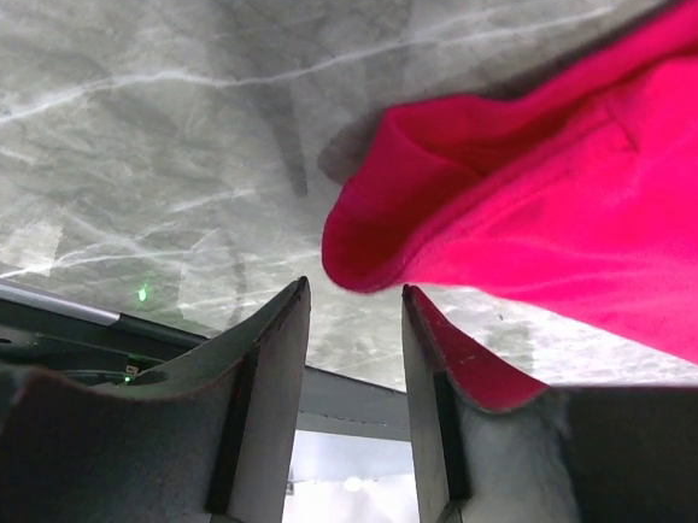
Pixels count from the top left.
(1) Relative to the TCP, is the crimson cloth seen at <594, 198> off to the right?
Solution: Yes.
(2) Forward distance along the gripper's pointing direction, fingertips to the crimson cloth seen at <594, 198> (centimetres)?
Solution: About 1.0 cm.
